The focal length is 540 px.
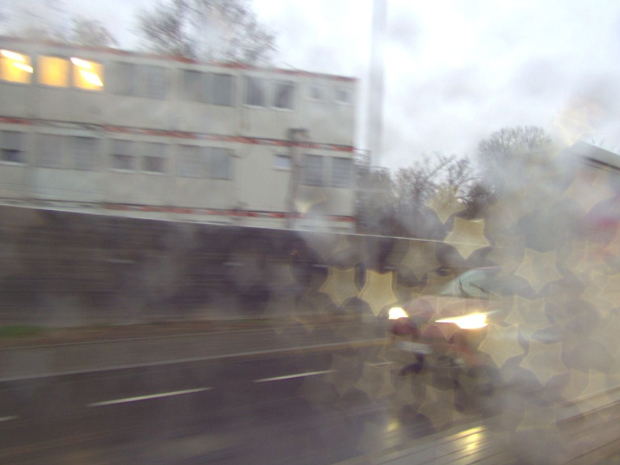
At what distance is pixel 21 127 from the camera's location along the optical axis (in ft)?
66.1

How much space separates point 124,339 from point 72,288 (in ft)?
6.06

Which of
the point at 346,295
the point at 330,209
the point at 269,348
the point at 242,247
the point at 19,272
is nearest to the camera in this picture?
the point at 269,348

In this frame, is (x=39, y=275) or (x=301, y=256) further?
(x=301, y=256)

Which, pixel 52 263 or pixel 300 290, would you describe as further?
pixel 300 290

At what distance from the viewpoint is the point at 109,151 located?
20.7m

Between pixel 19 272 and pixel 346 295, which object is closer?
pixel 19 272

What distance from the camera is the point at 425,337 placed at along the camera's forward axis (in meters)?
6.85

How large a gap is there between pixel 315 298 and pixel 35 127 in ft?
43.2

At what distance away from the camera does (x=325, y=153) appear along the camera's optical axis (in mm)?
22210

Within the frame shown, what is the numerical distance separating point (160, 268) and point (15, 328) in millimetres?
2799

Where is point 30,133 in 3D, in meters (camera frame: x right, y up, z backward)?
(-10.05, 3.40, -20.15)

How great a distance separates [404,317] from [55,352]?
507cm

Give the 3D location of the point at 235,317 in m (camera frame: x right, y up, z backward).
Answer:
(-1.66, -1.83, -12.05)

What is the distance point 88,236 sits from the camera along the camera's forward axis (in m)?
10.3

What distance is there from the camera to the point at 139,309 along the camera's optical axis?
10.8m

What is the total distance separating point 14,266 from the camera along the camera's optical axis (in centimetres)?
949

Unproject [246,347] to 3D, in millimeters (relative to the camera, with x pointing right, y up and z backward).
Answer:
(-1016, -1796, -8680)

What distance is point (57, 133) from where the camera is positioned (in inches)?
801

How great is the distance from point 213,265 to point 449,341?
6550 mm

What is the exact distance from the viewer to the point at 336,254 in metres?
13.9

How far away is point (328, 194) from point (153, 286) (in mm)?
12107

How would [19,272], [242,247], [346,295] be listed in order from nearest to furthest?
1. [19,272]
2. [242,247]
3. [346,295]
